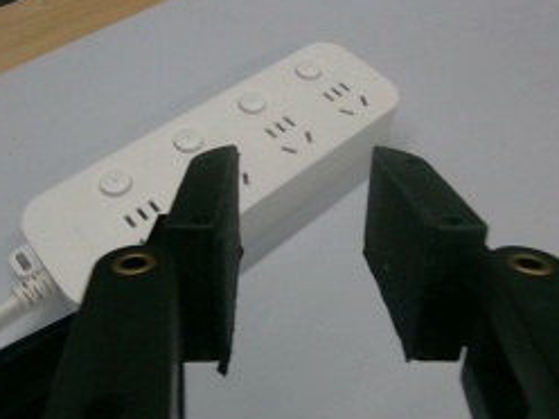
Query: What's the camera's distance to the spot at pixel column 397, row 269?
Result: 9.3 centimetres
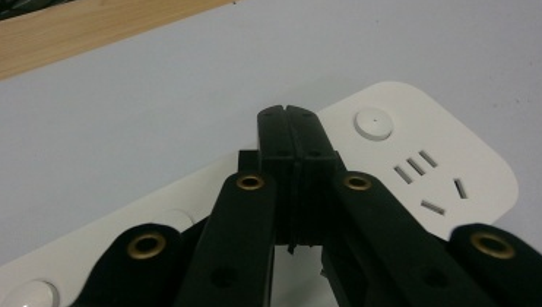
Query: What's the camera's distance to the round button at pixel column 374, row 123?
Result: 12.5 centimetres
